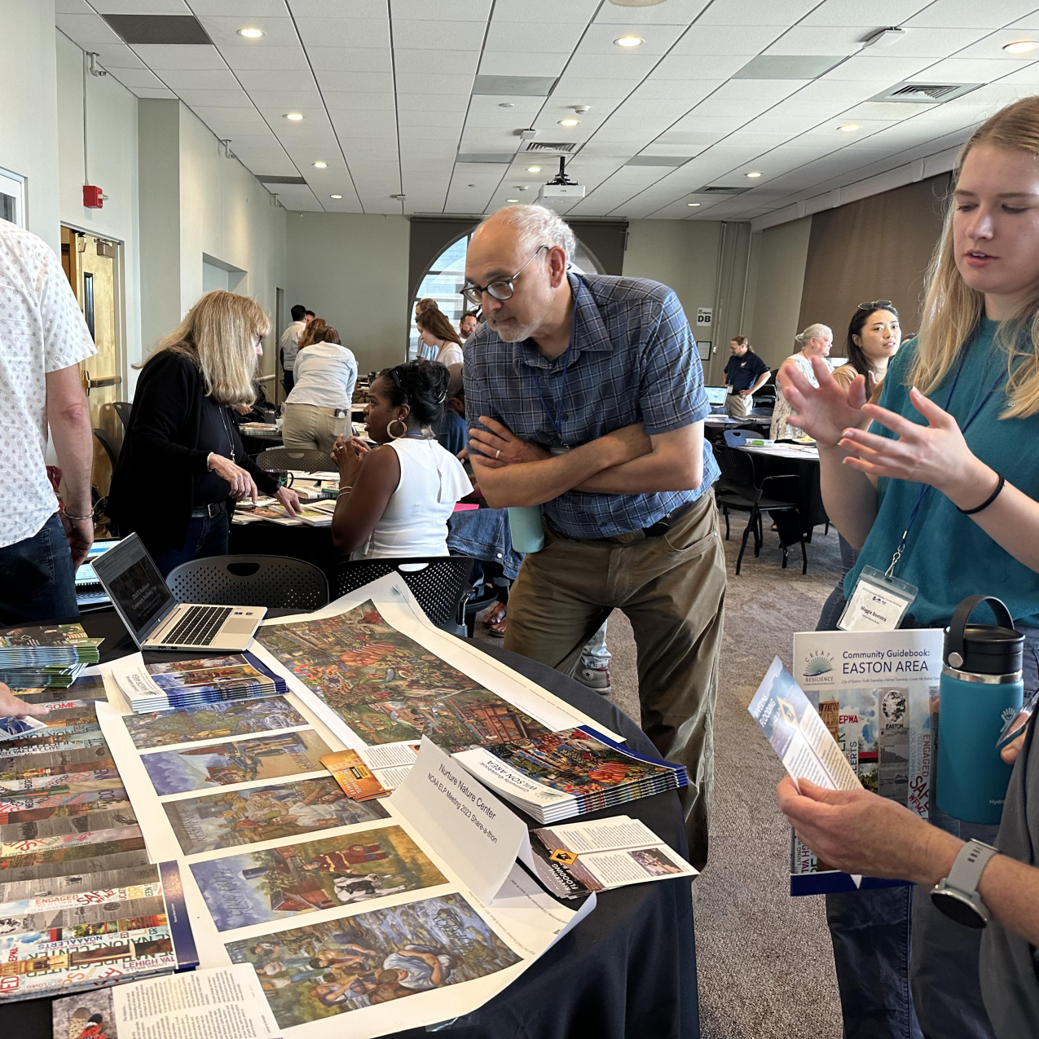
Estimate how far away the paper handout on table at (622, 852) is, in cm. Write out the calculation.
Opposite edges: (533, 870), (671, 848)
Real size ≈ 16.4 cm
Apparent size = sqrt((671 - 533)^2 + (870 - 848)^2) = 140 px
Focal length ≈ 870 px
Distance from the camera = focal length * real size / apparent size = 870 * 16.4 / 140 = 101.9 cm
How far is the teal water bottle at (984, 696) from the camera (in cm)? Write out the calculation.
Opposite edges: (991, 596), (968, 821)
Real size ≈ 25.7 cm
Apparent size = sqrt((991 - 968)^2 + (821 - 596)^2) = 226 px
Distance from the camera = focal length * real size / apparent size = 870 * 25.7 / 226 = 98.9 cm
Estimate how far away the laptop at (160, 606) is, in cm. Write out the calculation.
Opposite edges: (93, 561), (246, 648)
Real size ≈ 33.7 cm
Apparent size = sqrt((246 - 93)^2 + (648 - 561)^2) = 176 px
Distance from the camera = focal length * real size / apparent size = 870 * 33.7 / 176 = 166.6 cm
